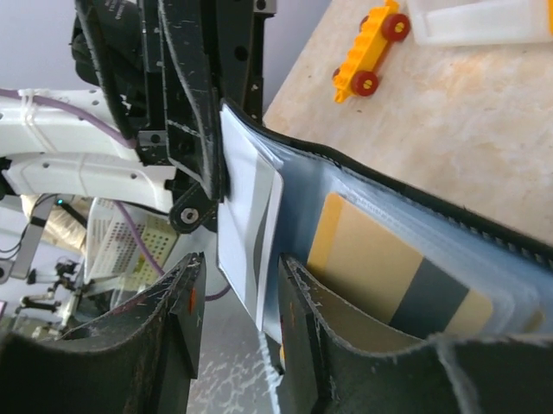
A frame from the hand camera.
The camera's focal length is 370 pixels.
If I'm looking through this camera, how far away is the surface at column 148, row 53? Roughly is fine. Answer in a sentence.
In camera coordinates, the surface at column 148, row 53 has a depth of 0.21 metres.
Is the surface at column 511, row 212 less than 0.15 metres from the camera?
No
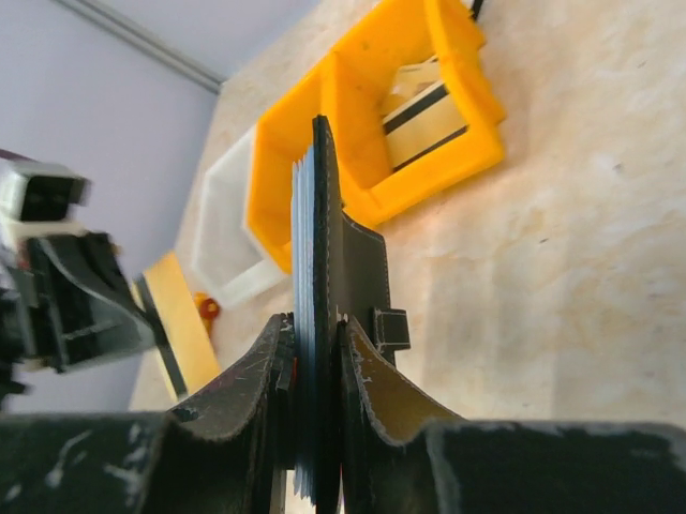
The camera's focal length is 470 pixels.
If I'm looking through this camera, how far away is the surface at column 307, row 199? Roughly is fine. Answer in a sentence.
In camera coordinates, the surface at column 307, row 199 has a depth of 0.12 metres.
Is the surface at column 323, row 288 less than 0.3 metres from the camera?
Yes
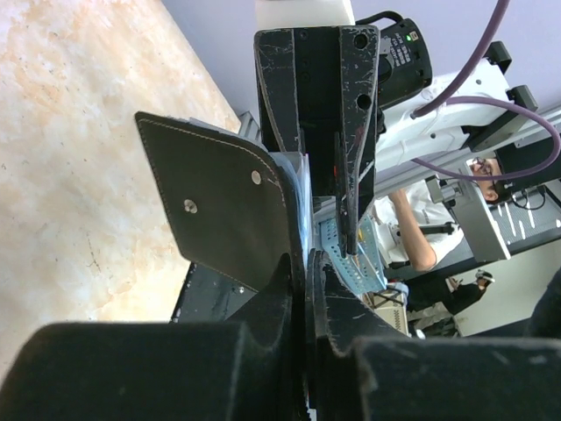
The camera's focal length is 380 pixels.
If I'm looking through this camera, how far away is the surface at column 501, row 288? Roughly is fine. Answer in a sentence.
In camera coordinates, the surface at column 501, row 288 has a depth of 4.32 metres.
Is the surface at column 167, row 73 less than 0.4 metres from the camera?
No
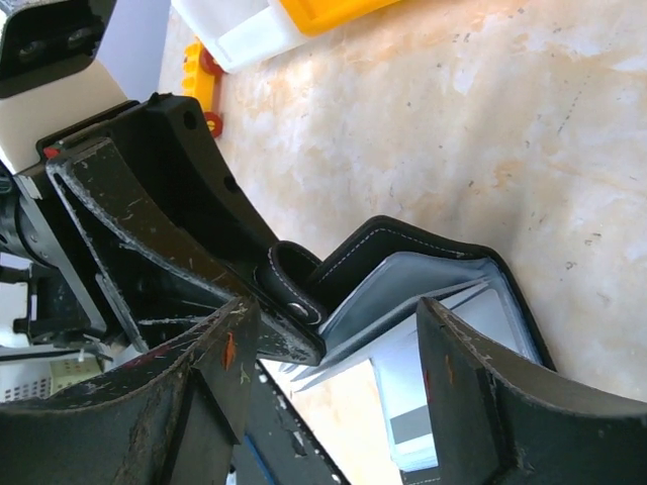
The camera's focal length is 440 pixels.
If I'm looking through this camera, how far away is the surface at column 211, row 217? Roughly is fine. Answer in a sentence.
In camera coordinates, the surface at column 211, row 217 has a depth of 0.20 metres.
Is the surface at column 176, row 467 less than 0.062 metres from the camera?
No
